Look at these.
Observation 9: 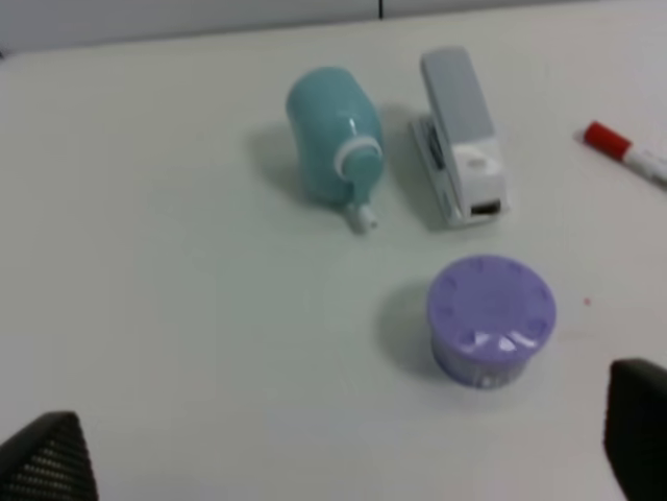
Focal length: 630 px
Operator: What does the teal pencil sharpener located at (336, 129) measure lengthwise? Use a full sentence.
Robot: Physically, the teal pencil sharpener located at (336, 129) is about 12.6 cm in length.
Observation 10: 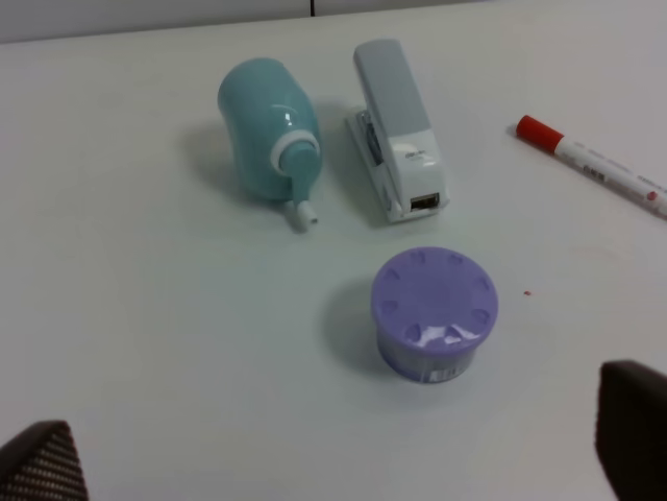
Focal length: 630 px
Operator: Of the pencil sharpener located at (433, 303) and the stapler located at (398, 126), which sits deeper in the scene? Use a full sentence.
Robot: When the pencil sharpener located at (433, 303) and the stapler located at (398, 126) are compared by camera distance, the farther is the stapler.
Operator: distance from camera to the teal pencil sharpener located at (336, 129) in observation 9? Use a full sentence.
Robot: Seen from the camera, the teal pencil sharpener located at (336, 129) in observation 9 lies at a depth of 43.6 cm.
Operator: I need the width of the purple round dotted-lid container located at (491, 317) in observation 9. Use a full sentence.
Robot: The estimated width of the purple round dotted-lid container located at (491, 317) in observation 9 is 7.2 cm.
